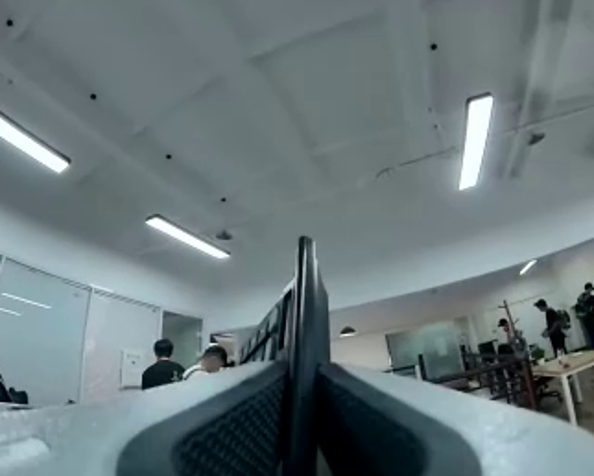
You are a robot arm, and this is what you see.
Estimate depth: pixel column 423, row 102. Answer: 2525 millimeters
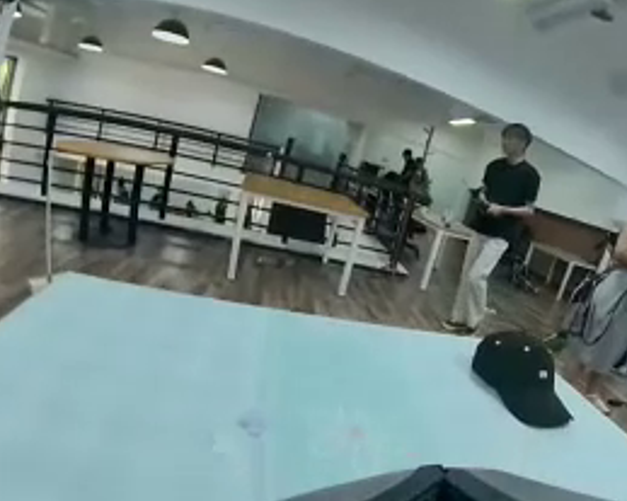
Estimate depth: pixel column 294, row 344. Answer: 705 millimeters
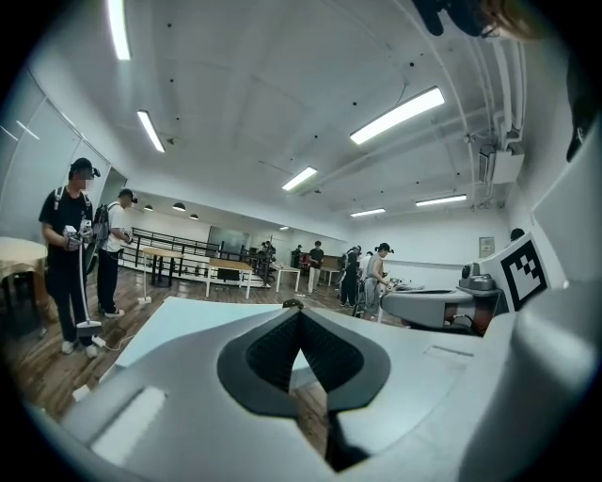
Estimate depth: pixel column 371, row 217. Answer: 5433 millimeters
